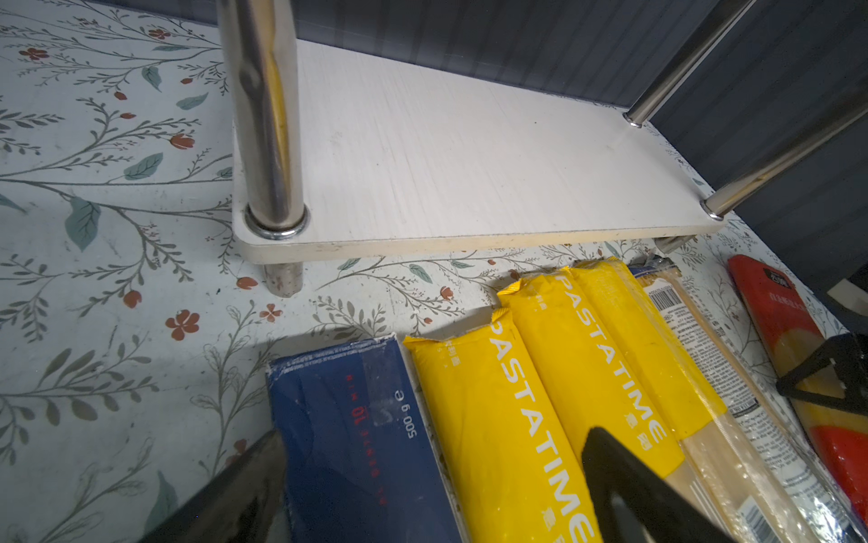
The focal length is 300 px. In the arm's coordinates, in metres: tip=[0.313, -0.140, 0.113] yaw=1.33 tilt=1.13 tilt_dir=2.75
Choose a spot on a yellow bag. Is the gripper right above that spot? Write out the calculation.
Yellow bag: at (516, 476)
Spot straight below the gripper: (390, 471)
Error right in the image ~ 0.075 m
Error up in the image ~ 0.001 m
Image right, in the arm's axes = (cos(yaw), sin(yaw)) = (cos(1.33), sin(1.33)) = (0.238, 0.971)
Image up, in the arm's axes = (-sin(yaw), cos(yaw)) = (-0.971, 0.238)
Move = error right * image right + error up * image up = 0.075 * (0.238, 0.971) + 0.001 * (-0.971, 0.238) = (0.017, 0.073) m
Goal = tip + move = (0.313, -0.140) + (0.017, 0.073) = (0.330, -0.067) m
Distance to move = sqrt(0.017**2 + 0.073**2) = 0.075 m
Lined up (within 0.02 m)? 0.075 >= 0.02, so no
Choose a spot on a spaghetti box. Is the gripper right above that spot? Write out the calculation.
Spaghetti box: at (366, 491)
Spot straight below the gripper: (390, 471)
Error right in the image ~ -0.011 m
Error up in the image ~ -0.007 m
Image right, in the arm's axes = (cos(yaw), sin(yaw)) = (cos(1.33), sin(1.33)) = (0.238, 0.971)
Image up, in the arm's axes = (-sin(yaw), cos(yaw)) = (-0.971, 0.238)
Move = error right * image right + error up * image up = -0.011 * (0.238, 0.971) + (-0.007) * (-0.971, 0.238) = (0.004, -0.012) m
Goal = tip + move = (0.313, -0.140) + (0.004, -0.012) = (0.317, -0.152) m
Distance to move = sqrt(0.004**2 + (-0.012)**2) = 0.013 m
Lined up (within 0.02 m)? 0.013 < 0.02, so yes
